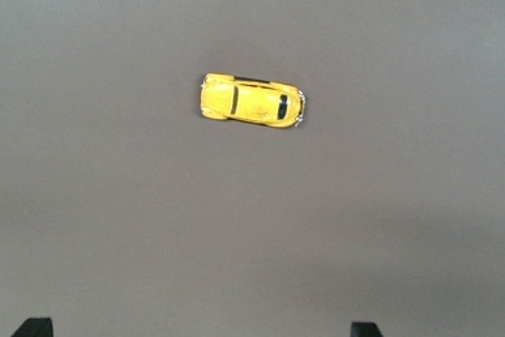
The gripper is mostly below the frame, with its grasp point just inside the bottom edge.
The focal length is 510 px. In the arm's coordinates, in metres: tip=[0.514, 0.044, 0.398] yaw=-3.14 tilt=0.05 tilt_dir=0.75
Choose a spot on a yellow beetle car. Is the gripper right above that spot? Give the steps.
Yellow beetle car: at (269, 103)
Going straight down, the gripper lands at: (240, 146)
Error right in the image ≈ 0.031 m
Error up in the image ≈ 0.051 m
Image right, in the arm's axes = (cos(yaw), sin(yaw)) = (cos(-3.14), sin(-3.14)) = (-1.000, -0.002)
Image up, in the arm's axes = (-sin(yaw), cos(yaw)) = (0.002, -1.000)
Move = error right × image right + error up × image up = 0.031 × (-1.000, -0.002) + 0.051 × (0.002, -1.000) = (-0.031, -0.051) m
Target = tip + move = (0.514, 0.044) + (-0.031, -0.051) = (0.483, -0.007) m
Length of the move = √((-0.031)² + (-0.051)²) = 0.060 m
Lined up (within 0.02 m)? 0.060 ≥ 0.02, so no
